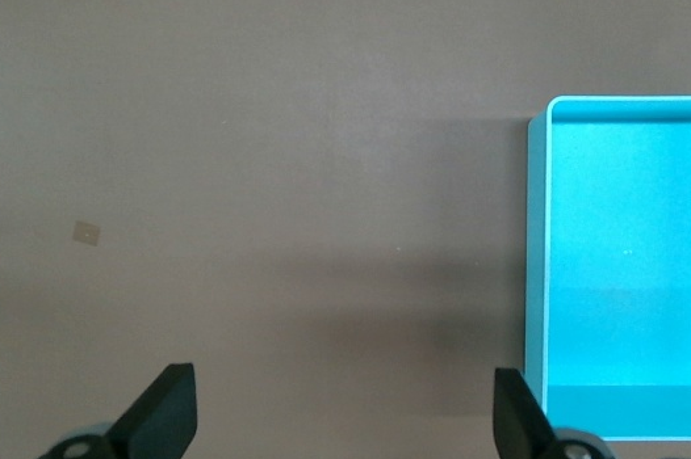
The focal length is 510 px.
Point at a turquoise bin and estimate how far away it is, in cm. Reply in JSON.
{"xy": [664, 289], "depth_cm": 56.1}
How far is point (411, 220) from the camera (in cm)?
56.5
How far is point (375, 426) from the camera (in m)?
0.58
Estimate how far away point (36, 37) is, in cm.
56.3
